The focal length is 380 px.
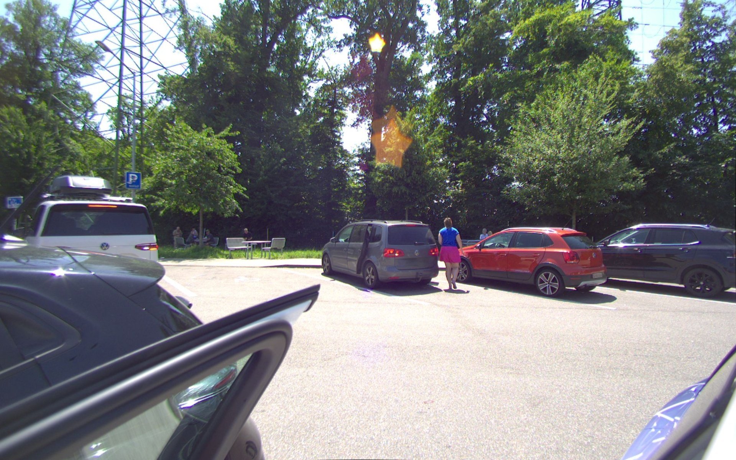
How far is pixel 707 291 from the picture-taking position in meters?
8.34

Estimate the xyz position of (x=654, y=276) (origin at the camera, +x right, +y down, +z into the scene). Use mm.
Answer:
(7003, 1191, 9157)

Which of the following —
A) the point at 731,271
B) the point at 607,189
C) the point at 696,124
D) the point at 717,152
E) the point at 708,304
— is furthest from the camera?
the point at 696,124

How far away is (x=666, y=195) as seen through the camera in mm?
19826

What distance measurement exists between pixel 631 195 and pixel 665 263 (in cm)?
1320

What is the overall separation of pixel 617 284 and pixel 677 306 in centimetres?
295

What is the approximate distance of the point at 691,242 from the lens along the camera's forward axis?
864 cm

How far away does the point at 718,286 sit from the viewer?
8227 mm

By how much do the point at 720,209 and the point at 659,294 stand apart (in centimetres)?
1657

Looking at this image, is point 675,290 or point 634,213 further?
point 634,213

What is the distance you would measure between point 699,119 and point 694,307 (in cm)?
1890

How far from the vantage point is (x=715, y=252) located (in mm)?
8292

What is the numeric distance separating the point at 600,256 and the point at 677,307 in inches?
63.7

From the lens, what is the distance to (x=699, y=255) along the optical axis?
333 inches

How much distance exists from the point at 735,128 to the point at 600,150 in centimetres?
914

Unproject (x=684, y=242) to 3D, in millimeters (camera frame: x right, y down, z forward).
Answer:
(7371, 373, 8736)

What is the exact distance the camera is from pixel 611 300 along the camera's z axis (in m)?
7.68

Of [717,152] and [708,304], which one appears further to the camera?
[717,152]

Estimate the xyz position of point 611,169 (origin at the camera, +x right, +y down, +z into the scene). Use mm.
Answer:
(9987, -2176, 15286)

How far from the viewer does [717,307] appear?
715cm

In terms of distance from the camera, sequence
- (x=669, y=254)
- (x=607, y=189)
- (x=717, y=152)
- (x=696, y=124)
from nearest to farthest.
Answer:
(x=669, y=254) → (x=607, y=189) → (x=717, y=152) → (x=696, y=124)

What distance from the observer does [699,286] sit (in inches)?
331

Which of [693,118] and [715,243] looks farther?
[693,118]
